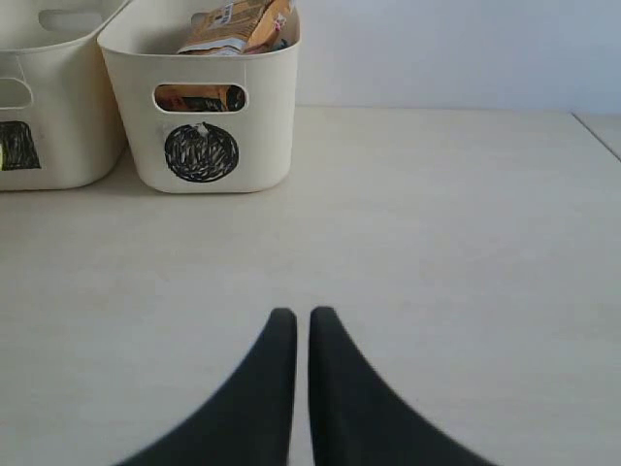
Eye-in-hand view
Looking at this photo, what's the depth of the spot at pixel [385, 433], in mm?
66 mm
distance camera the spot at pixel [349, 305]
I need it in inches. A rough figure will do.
14 in
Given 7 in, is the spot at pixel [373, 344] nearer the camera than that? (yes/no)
No
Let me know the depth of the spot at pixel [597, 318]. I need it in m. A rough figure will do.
0.36 m
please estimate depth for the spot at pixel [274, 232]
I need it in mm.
438 mm
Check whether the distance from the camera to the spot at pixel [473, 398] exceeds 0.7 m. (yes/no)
No
